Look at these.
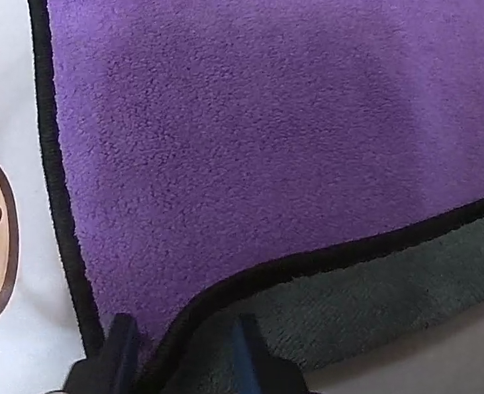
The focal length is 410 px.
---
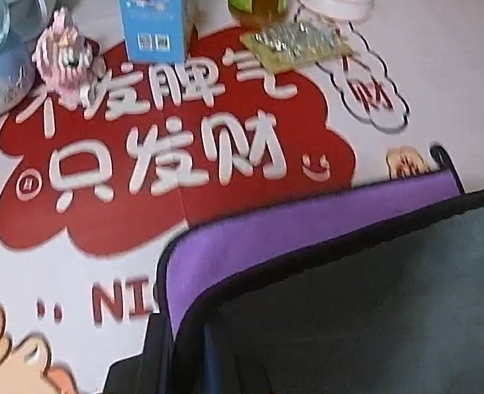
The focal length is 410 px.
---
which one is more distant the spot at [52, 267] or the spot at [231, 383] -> The spot at [52, 267] is further.
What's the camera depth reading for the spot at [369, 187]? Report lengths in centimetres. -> I'd estimate 34.7 cm.
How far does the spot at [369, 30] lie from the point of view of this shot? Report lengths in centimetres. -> Close to 48.7 cm.
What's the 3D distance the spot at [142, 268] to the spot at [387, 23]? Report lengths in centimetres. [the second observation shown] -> Around 45.3 cm, point to point.
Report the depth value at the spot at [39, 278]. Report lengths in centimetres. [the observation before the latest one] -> Depth: 12.6 cm.
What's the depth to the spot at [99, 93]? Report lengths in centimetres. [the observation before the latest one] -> Its depth is about 13.5 cm.
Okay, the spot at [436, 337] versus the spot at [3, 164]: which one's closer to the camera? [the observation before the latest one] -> I'd say the spot at [3, 164].
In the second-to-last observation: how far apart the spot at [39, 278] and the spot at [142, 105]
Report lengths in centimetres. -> Best guess: 7.0 cm.
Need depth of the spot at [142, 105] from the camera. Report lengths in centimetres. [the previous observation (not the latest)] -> 13.7 cm, roughly.
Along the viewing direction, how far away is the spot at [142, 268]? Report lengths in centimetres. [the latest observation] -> It's about 29.8 cm away.
